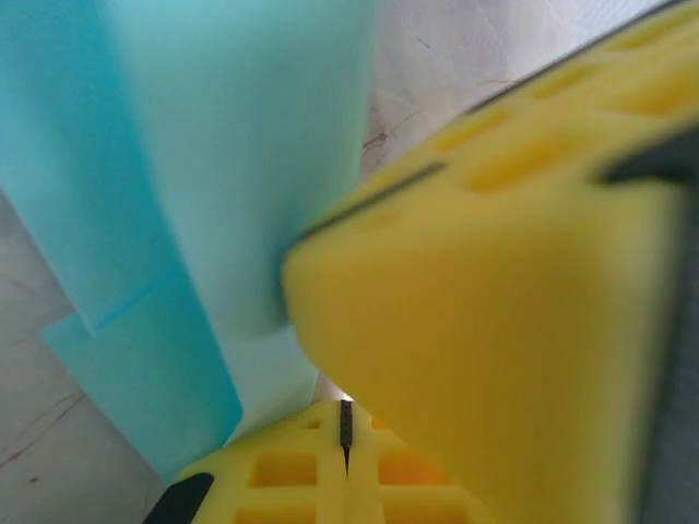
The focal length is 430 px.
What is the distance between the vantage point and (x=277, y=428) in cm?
7.6

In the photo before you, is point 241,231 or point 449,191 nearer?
point 449,191

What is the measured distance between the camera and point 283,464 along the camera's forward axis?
6.9 centimetres

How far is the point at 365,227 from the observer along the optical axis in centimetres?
4.5

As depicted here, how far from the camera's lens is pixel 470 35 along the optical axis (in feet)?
0.34

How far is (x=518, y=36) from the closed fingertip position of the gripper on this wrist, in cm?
11.3

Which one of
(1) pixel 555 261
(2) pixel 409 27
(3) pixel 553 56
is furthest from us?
(3) pixel 553 56

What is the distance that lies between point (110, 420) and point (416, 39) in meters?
0.09

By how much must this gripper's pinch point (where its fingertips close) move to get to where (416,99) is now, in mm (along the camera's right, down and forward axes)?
(15, -71, 1)

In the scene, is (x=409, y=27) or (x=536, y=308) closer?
(x=536, y=308)

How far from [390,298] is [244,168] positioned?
3.2 cm

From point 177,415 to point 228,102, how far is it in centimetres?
4.7

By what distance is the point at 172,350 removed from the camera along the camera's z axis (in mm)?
62

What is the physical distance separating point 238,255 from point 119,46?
30mm

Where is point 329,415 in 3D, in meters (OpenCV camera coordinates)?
(-0.003, 0.029, 0.081)

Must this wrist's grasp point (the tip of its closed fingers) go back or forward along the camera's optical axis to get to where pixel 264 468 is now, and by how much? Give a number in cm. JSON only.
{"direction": "back", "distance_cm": 2.5}

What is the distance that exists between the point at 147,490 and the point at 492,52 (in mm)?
123

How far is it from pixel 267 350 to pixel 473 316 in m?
0.05

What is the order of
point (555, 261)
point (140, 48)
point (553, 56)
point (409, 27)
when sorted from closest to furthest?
point (555, 261), point (140, 48), point (409, 27), point (553, 56)

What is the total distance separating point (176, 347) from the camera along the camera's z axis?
0.06 metres

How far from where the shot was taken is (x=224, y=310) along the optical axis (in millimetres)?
66

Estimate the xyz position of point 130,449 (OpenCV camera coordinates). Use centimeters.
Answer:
(-3.2, 2.8, 6.4)

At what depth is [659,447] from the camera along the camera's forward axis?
1.19 inches

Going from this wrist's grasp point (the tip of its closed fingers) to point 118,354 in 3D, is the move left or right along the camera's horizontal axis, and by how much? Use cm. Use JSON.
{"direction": "left", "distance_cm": 3.2}

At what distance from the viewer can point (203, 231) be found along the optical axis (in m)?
0.06

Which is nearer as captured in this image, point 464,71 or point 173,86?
point 173,86

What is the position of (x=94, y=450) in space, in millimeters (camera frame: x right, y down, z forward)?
(-35, 27, 60)
